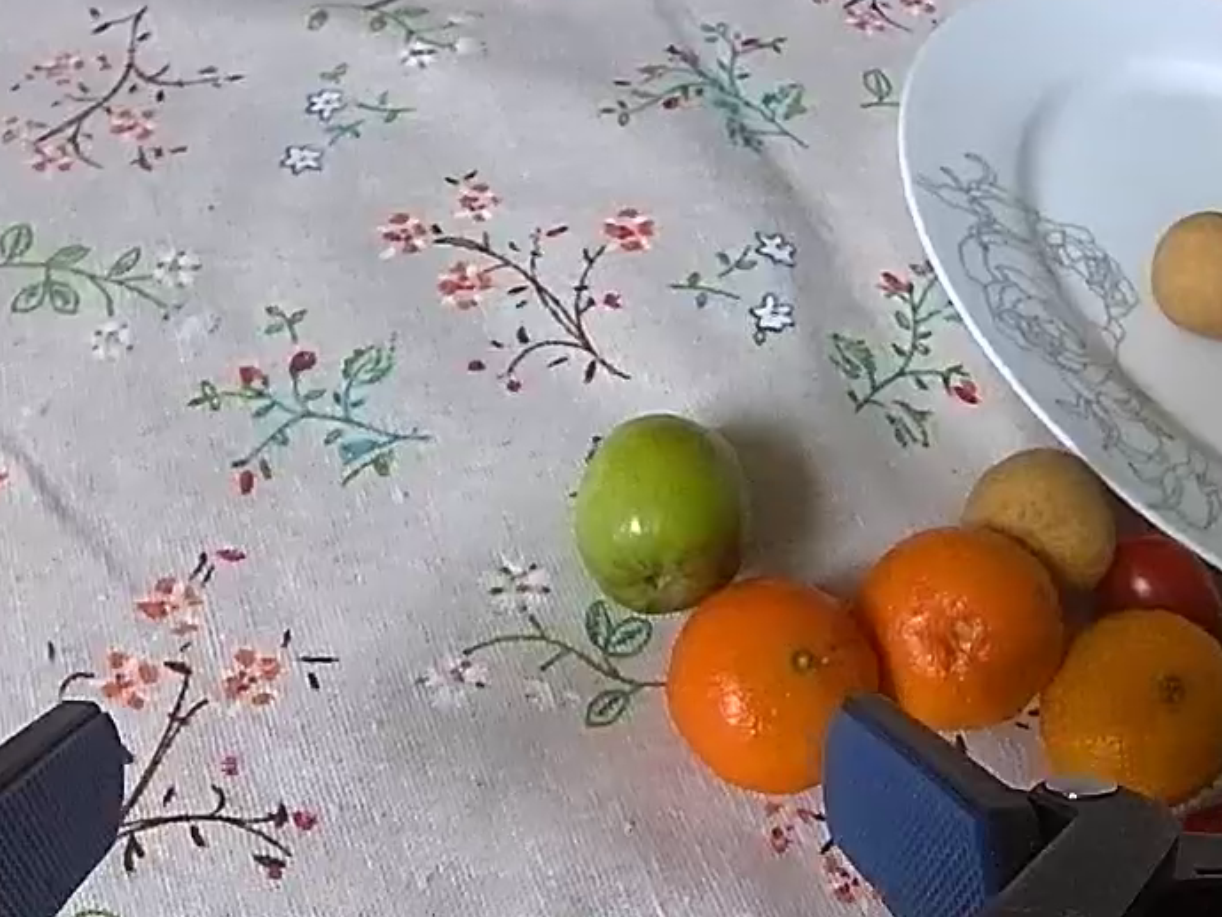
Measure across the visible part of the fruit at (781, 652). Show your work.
Physical span ≈ 3.2 cm
Edges: (710, 766), (821, 591)
Span in the image = √((821 - 710)² + (766 - 591)²) = 207 px
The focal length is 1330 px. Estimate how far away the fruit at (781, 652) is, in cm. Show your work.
Depth = focal length × physical span / span in the image = 1330 × 3.2 / 207 = 20.6 cm
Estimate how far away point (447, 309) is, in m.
0.260
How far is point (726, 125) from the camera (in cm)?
29.4
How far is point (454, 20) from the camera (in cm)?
31.2
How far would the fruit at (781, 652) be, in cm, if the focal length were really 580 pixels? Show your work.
Depth = focal length × physical span / span in the image = 580 × 3.2 / 207 = 9.0 cm
